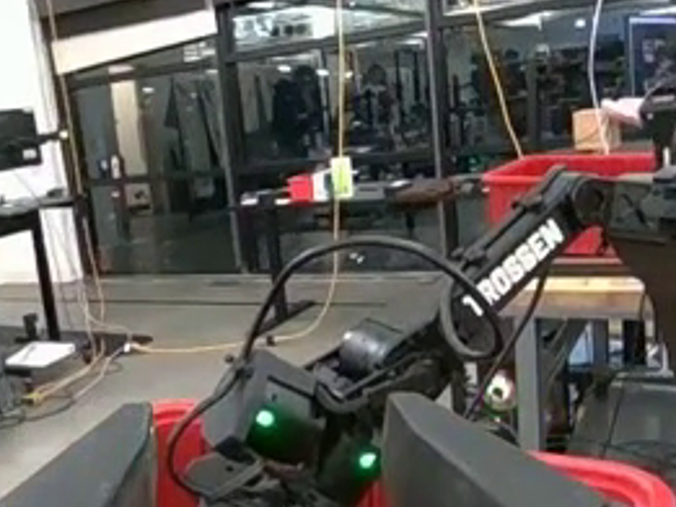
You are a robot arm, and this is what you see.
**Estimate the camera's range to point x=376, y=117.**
5.82 m

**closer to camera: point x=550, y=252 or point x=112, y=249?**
point x=550, y=252

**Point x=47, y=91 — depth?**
5.97 m

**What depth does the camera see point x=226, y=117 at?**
6.01 m

